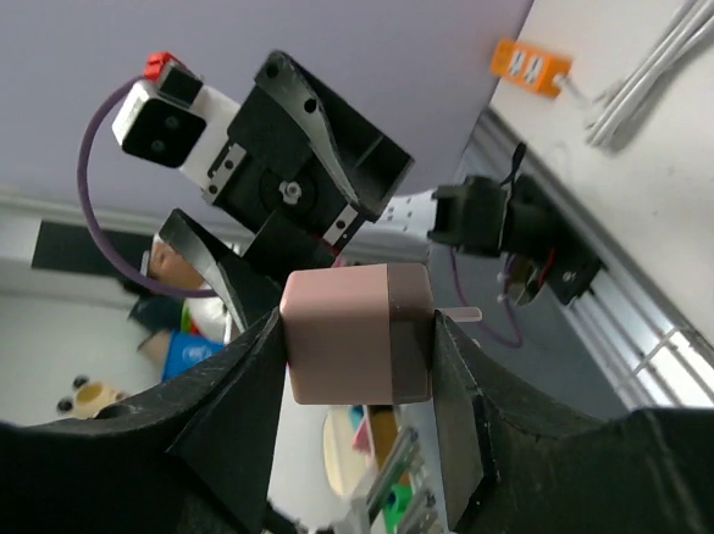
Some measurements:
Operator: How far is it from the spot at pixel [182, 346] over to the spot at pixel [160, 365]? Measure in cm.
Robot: Close to 27.9 cm.
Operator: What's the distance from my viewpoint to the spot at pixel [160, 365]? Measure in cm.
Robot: The depth is 256.3 cm.
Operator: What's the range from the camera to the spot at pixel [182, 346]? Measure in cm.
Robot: I'd say 238.8 cm.
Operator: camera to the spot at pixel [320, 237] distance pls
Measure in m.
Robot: Maybe 0.308 m.
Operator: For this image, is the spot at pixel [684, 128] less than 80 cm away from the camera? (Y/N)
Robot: Y
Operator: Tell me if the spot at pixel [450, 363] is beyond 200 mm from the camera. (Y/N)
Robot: N
